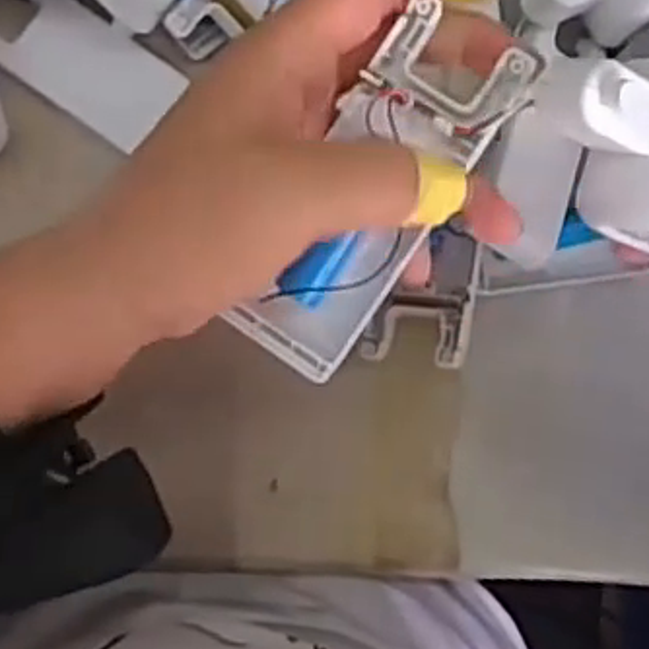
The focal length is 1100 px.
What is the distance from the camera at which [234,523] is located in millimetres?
435

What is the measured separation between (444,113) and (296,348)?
3.04 inches

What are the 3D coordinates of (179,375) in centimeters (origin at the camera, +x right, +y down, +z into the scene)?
(-5.6, 2.0, 42.7)

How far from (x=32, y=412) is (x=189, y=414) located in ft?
0.445

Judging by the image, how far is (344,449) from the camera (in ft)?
1.451

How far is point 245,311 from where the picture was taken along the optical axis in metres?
0.313

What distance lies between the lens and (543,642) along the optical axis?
0.564 metres

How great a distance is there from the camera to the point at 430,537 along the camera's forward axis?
442 mm

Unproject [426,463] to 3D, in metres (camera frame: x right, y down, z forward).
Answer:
(0.040, 0.055, 0.442)

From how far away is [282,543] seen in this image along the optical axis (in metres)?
0.440

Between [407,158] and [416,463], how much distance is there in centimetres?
20.3

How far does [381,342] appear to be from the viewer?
42.5 centimetres

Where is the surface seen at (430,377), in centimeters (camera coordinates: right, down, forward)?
(4.2, 2.1, 43.6)

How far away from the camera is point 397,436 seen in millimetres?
442

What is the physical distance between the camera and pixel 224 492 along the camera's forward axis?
17.12 inches
